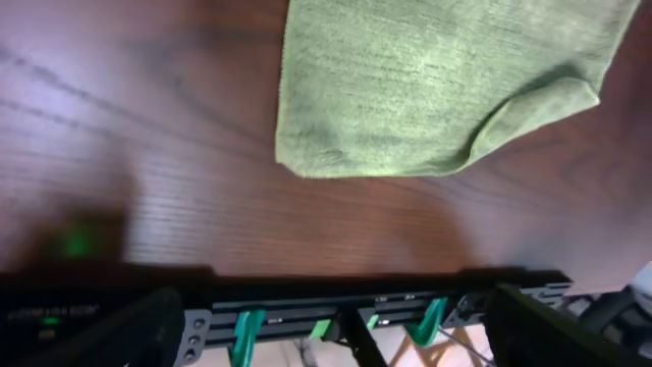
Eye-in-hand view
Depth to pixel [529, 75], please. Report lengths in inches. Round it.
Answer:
11 inches.
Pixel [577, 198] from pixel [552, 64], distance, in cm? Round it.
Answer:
24 centimetres.
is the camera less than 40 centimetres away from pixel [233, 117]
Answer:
Yes.
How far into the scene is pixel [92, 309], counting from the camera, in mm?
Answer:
221 millimetres.
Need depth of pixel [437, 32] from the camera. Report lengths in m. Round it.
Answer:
0.23 metres.
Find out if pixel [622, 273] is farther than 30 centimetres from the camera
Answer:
Yes.
